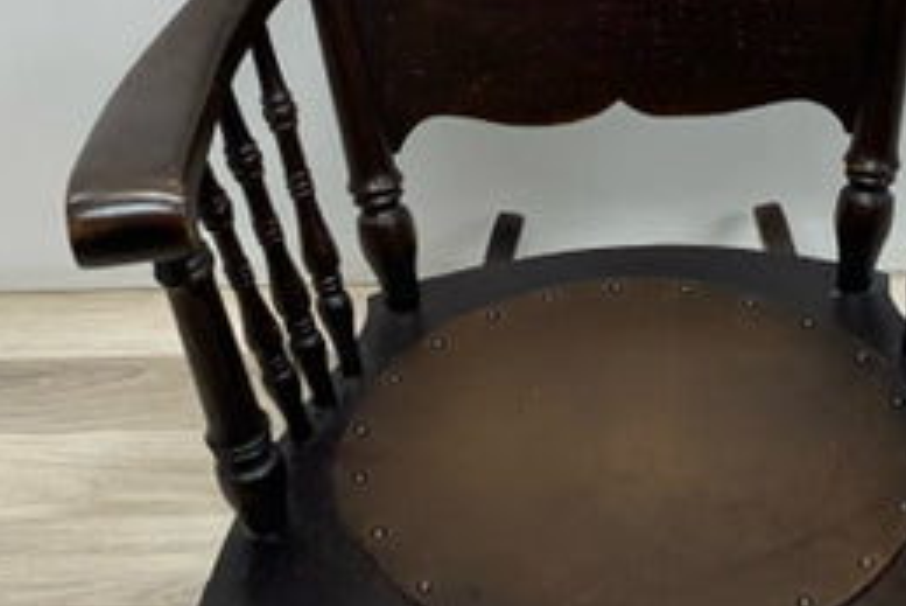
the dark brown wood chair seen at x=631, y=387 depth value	4.8 ft
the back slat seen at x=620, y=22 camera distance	5.0 ft
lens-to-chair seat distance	4.5 ft
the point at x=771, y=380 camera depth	4.8 ft
